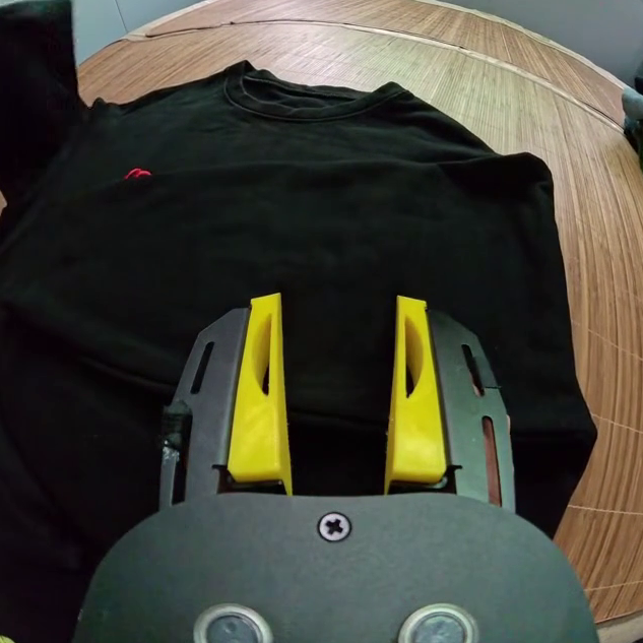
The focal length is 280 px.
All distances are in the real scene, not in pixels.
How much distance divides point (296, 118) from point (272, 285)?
1.062 feet

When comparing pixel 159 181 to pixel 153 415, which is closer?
pixel 153 415

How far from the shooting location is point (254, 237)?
0.314 m

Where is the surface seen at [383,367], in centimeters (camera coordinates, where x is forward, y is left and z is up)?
(25.9, -5.8, -4.2)

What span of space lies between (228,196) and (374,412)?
1.011 feet

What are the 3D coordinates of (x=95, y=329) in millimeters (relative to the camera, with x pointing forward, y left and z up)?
(268, 258, -11)

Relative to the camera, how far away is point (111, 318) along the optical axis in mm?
276

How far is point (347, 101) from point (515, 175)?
319 millimetres

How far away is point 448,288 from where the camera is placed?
28.5cm

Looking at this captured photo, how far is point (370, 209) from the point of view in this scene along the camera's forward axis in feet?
1.062

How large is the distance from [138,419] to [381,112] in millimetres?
554

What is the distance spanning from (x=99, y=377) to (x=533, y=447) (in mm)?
448

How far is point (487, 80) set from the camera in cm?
49.8

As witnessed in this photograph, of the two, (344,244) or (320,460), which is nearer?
(320,460)

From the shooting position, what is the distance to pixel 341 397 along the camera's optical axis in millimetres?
248

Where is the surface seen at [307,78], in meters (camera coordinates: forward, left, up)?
(0.484, 0.037, 0.522)

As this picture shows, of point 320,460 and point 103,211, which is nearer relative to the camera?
point 320,460

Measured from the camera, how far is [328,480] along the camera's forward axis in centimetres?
22.4

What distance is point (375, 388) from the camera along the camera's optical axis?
0.820 feet

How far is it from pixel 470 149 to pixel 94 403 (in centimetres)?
61.3

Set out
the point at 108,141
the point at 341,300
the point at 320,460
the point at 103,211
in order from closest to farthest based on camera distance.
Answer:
the point at 320,460
the point at 341,300
the point at 103,211
the point at 108,141

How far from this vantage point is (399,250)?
30.3 centimetres

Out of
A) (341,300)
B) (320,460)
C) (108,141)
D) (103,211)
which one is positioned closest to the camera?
(320,460)
